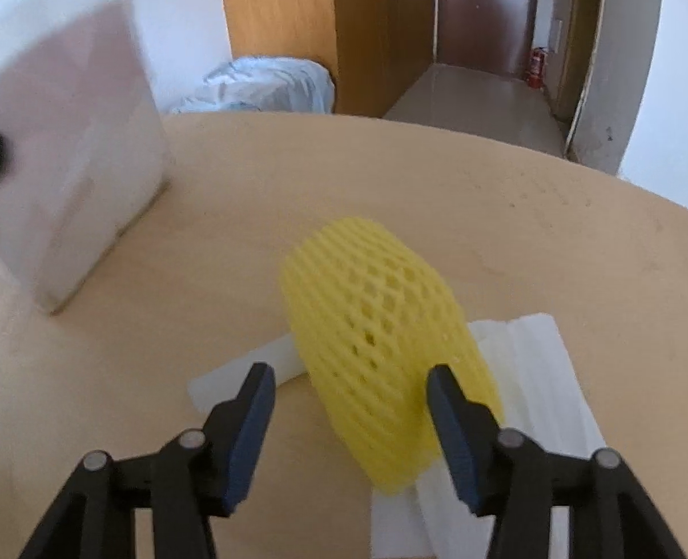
Depth reading at the foam box near (58, 178), in centimetres? Roughly is fine.
Answer: 18 cm
For this photo, is the surface at (377, 423) or the white foam sheet near (538, 372) closer to the camera?
Answer: The surface at (377, 423)
Not the pixel distance, the real one: how far is the white foam sheet near (538, 372) from the foam box near (58, 178), in centimetres? Roughly is fine.
Answer: 32 cm
Would the surface at (188, 413) be farther from the viewpoint than the round wooden table near (549, 235)? Reply YES or NO.
Answer: NO
How far into the scene is the surface at (365, 41), counting from the camera, in centimetres? Roughly is fine.
Answer: 155 cm
